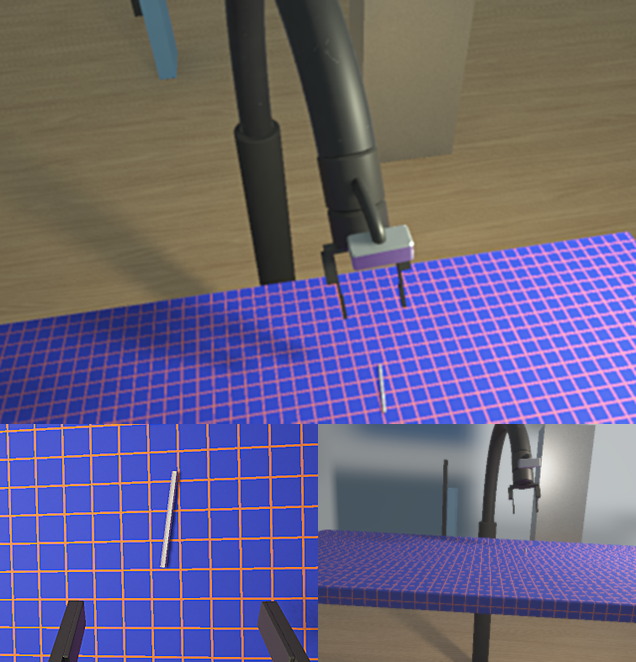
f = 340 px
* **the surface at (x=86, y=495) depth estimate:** 23.4 cm.
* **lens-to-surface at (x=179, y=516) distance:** 23.0 cm.
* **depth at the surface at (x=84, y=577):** 23.5 cm.
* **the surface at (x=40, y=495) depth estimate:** 23.6 cm.
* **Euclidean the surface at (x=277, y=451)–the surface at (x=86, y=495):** 13.1 cm.
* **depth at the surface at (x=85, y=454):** 23.3 cm.
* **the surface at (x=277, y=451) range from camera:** 22.5 cm.
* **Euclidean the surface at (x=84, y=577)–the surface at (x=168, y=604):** 6.1 cm.
